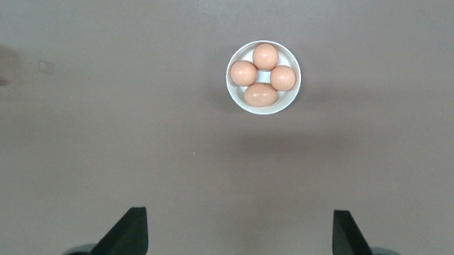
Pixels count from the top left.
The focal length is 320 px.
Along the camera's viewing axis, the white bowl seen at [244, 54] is 52cm out.
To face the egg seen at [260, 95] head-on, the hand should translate 1cm to the right and 3cm up.
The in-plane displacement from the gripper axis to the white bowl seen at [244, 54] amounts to 2cm to the left and 9cm up.
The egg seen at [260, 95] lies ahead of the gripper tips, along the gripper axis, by 36cm.
